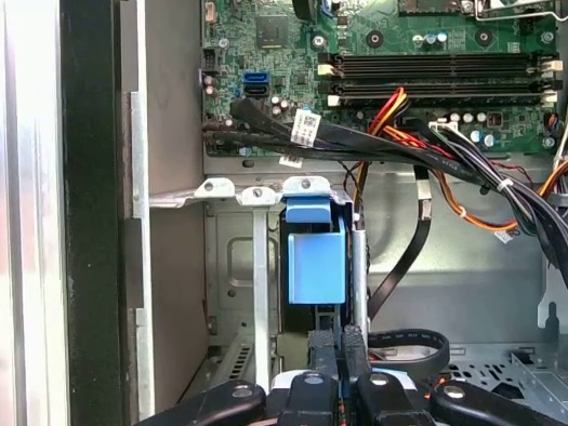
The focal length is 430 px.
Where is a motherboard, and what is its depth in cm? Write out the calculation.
Pixel: (337, 5)
Endpoints: (202, 30), (555, 30)
Apparent size = 555 - 202 = 353 px
Actual size ≈ 24.3 cm
Depth = focal length * actual size / apparent size = 430 * 24.3 / 353 = 29.6 cm
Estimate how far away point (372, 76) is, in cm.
28.6
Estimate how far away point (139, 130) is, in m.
0.149
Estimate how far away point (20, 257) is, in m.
0.324
